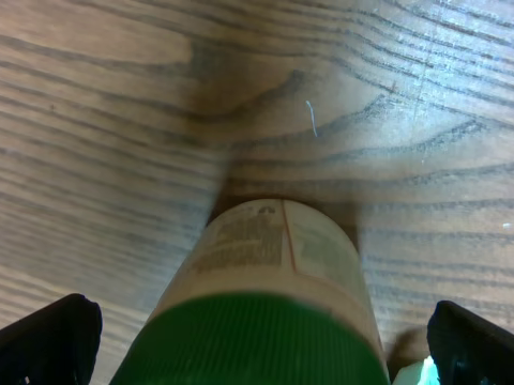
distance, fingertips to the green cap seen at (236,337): 3.2 centimeters.
